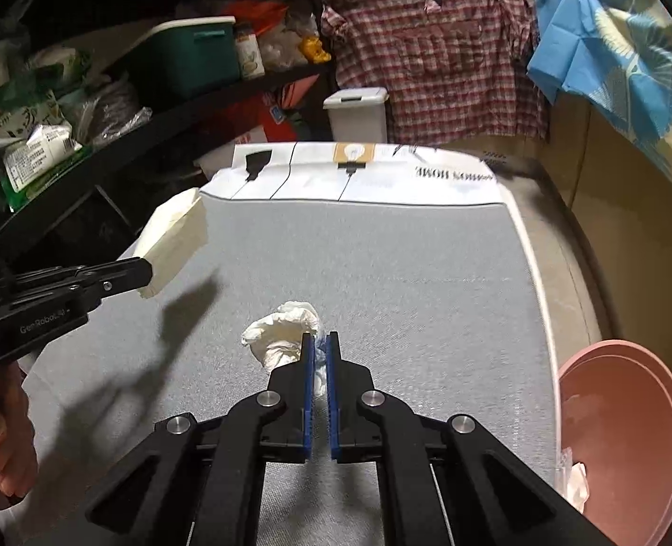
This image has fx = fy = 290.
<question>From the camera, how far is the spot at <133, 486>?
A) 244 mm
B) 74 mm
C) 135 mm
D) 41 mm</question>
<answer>D</answer>
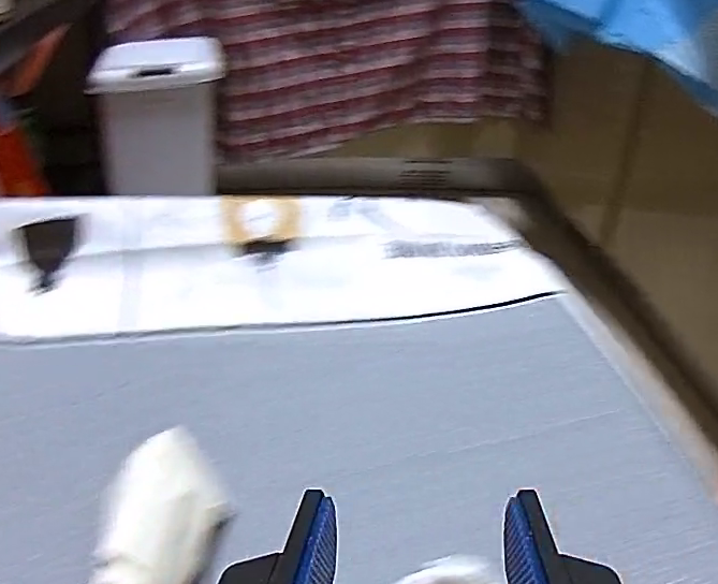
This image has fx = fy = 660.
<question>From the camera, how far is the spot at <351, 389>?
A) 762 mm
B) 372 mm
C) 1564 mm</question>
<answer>B</answer>
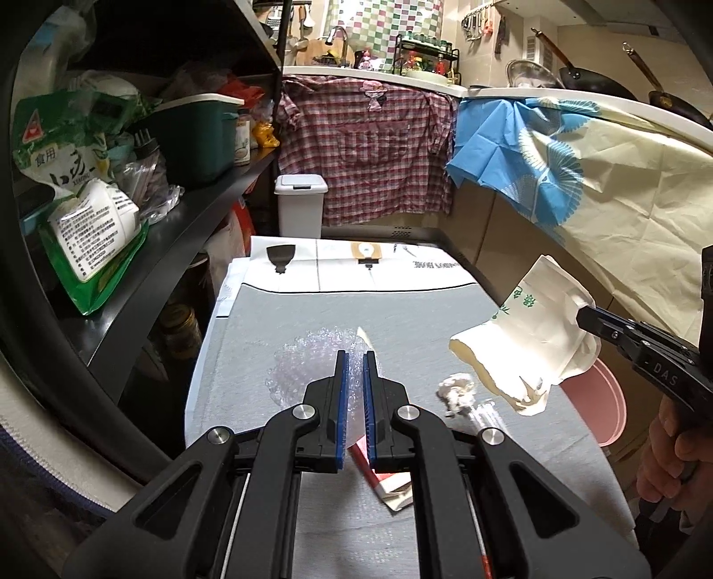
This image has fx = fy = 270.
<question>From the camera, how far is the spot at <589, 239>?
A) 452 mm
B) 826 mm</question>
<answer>A</answer>
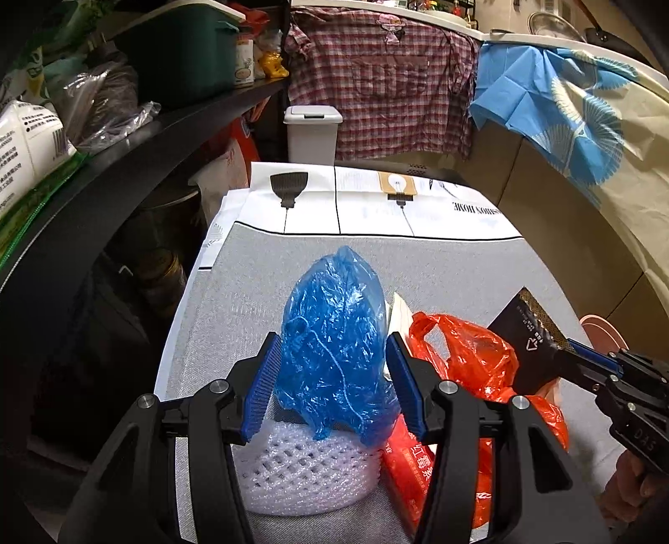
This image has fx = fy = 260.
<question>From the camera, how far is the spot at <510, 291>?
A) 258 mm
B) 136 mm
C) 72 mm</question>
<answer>A</answer>
